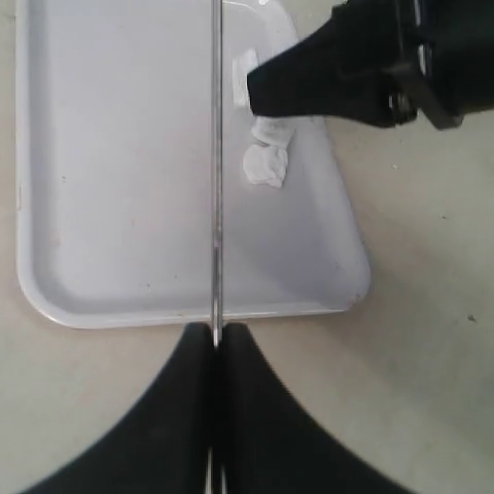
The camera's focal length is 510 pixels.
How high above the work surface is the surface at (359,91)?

Approximately 11.0 cm

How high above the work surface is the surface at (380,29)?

Approximately 14.3 cm

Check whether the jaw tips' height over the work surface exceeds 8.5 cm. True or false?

True

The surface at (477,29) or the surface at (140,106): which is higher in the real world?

The surface at (477,29)

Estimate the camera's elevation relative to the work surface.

Approximately 24.1 cm

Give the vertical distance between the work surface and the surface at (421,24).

Approximately 15.0 cm

